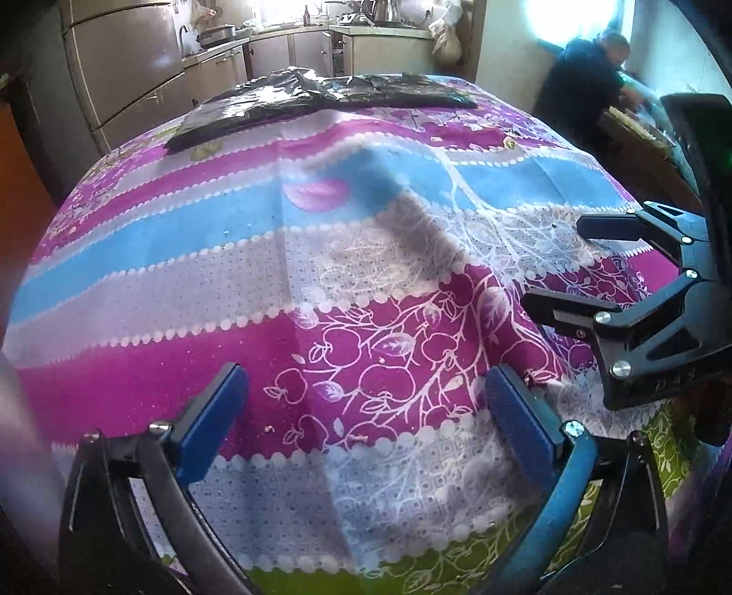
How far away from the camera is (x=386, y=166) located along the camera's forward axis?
171mm

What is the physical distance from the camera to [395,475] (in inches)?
3.45

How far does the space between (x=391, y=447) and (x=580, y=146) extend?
1547 millimetres

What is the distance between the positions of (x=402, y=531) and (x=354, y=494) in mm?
24

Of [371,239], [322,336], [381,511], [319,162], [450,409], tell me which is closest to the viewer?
[381,511]

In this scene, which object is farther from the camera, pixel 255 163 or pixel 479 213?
pixel 255 163

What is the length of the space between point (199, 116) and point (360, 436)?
1.396 ft

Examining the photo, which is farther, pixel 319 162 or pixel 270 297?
pixel 319 162

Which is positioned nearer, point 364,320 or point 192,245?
point 364,320

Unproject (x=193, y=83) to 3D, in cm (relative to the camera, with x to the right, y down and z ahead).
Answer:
(-85.2, -105.9, 93.8)

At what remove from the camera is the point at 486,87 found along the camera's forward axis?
1.037m

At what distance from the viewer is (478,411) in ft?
0.331

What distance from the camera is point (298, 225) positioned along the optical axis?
16.4cm

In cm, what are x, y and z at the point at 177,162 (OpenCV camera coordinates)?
(-19.9, -14.0, 23.4)

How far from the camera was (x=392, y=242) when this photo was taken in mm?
155

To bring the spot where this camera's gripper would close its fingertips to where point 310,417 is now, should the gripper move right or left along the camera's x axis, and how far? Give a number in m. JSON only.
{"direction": "left", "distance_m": 0.020}

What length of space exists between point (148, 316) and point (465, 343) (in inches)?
6.65

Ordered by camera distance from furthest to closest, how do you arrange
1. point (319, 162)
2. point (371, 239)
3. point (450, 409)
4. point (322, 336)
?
1. point (319, 162)
2. point (371, 239)
3. point (322, 336)
4. point (450, 409)

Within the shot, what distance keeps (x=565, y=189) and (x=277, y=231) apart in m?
0.241

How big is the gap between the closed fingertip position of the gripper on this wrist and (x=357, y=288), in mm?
37

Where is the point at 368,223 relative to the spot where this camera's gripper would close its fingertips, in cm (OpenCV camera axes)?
(0.4, -7.6, 3.4)

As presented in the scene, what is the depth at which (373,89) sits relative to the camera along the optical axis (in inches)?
11.47

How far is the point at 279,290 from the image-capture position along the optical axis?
137 millimetres

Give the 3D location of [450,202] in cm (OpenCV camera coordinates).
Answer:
(5.9, -5.9, 17.4)

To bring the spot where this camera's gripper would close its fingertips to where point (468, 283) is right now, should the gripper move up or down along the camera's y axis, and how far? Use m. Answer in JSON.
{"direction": "up", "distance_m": 0.039}

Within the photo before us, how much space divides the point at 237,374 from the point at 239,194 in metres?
0.144

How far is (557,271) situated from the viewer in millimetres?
144
